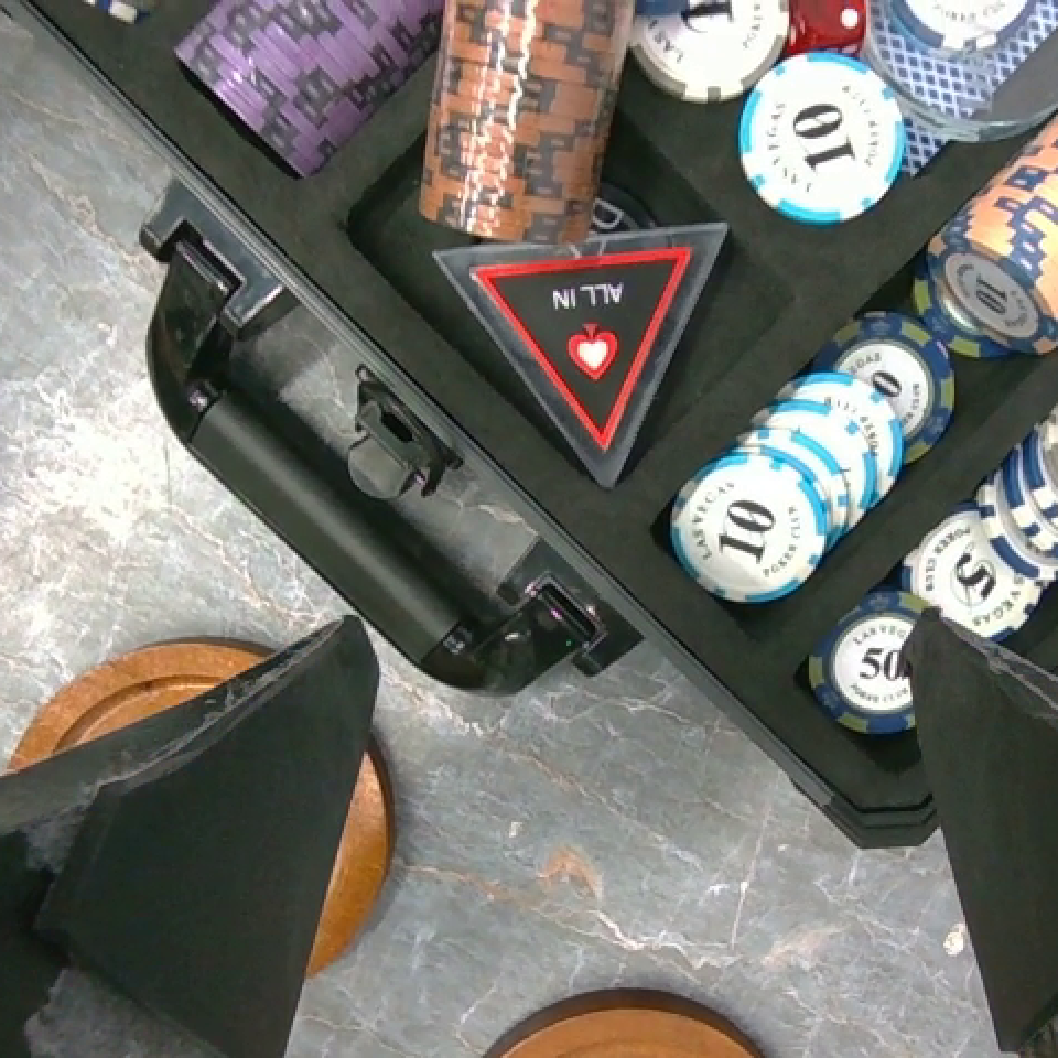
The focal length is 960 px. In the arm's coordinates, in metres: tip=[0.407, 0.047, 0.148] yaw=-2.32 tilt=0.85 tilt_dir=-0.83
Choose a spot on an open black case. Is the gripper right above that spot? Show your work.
Open black case: at (294, 422)
Where the gripper would land: (611, 587)
Gap right in the picture ≈ -0.088 m
Gap up in the picture ≈ 0.044 m
Picture right, in the arm's axes = (cos(yaw), sin(yaw)) = (cos(-2.32), sin(-2.32)) = (-0.681, -0.732)
Picture up, in the arm's axes = (-sin(yaw), cos(yaw)) = (0.732, -0.681)
Move = gap right * picture right + gap up * picture up = -0.088 * (-0.681, -0.732) + 0.044 * (0.732, -0.681) = (0.092, 0.034) m
Goal = tip + move = (0.407, 0.047) + (0.092, 0.034) = (0.499, 0.081) m
Distance to move = sqrt(0.092^2 + 0.034^2) = 0.098 m
Lined up (within 0.02 m)? 0.098 >= 0.02, so no
